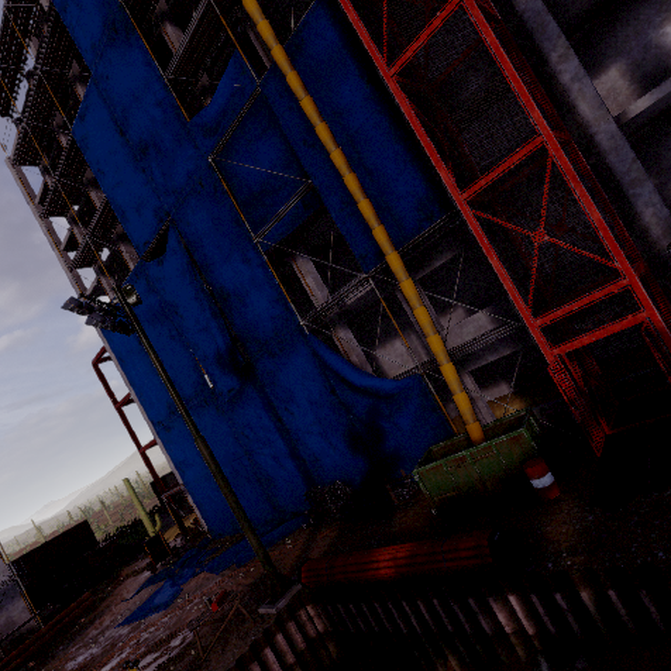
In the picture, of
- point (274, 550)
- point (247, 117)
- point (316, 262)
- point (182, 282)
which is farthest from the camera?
point (316, 262)

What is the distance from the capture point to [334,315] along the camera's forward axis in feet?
66.3

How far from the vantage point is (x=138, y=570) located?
32021 mm

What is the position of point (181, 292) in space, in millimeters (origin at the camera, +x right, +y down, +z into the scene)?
(-7725, -2100, 22941)

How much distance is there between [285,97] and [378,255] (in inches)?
258

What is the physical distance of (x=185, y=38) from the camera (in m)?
18.6

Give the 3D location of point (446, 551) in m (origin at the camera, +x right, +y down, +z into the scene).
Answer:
(2.54, 4.98, 10.08)

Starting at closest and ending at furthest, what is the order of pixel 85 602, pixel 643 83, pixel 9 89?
pixel 643 83
pixel 85 602
pixel 9 89

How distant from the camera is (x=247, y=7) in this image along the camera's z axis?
15761 mm

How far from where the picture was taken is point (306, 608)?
45.1ft

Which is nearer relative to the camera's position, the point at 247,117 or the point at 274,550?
the point at 247,117

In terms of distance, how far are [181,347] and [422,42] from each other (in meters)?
18.6

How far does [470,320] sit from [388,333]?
24.5ft

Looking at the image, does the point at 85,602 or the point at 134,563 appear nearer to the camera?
the point at 85,602

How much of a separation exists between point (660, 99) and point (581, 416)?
28.4 ft

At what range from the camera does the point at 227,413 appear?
2389 centimetres

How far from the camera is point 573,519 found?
31.7 feet

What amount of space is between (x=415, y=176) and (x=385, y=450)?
10.2 meters

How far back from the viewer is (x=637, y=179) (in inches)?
485

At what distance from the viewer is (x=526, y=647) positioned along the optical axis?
917 cm

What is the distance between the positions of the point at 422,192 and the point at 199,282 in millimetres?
11950

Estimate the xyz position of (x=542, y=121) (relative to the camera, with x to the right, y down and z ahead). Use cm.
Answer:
(493, -507, 1086)

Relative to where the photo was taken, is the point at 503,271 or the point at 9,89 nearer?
the point at 503,271
